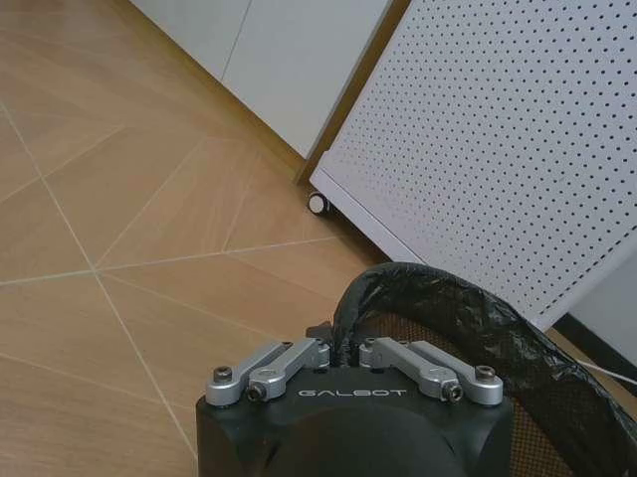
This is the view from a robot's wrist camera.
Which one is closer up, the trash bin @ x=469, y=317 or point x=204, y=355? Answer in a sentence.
The trash bin @ x=469, y=317 and point x=204, y=355 differ in depth, and the closer of them is the trash bin @ x=469, y=317.

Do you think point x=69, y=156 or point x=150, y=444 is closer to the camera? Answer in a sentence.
Of point x=150, y=444 and point x=69, y=156, the one nearer the lens is point x=150, y=444.

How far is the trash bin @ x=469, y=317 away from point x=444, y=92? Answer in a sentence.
The actual distance between the trash bin @ x=469, y=317 and point x=444, y=92 is close to 23 inches.

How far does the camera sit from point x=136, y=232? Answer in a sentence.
The distance between the lens and point x=136, y=232 is 23 inches.

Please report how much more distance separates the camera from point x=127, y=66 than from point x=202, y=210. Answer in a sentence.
The extra depth of point x=127, y=66 over point x=202, y=210 is 15 inches.

